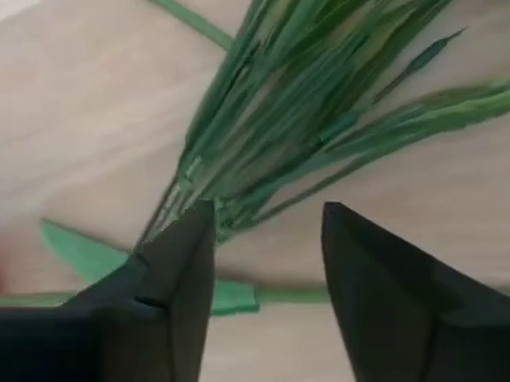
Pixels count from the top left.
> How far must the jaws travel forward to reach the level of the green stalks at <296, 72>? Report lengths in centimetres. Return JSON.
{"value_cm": 4.0}
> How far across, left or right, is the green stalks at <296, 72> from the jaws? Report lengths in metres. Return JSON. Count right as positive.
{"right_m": 0.010}
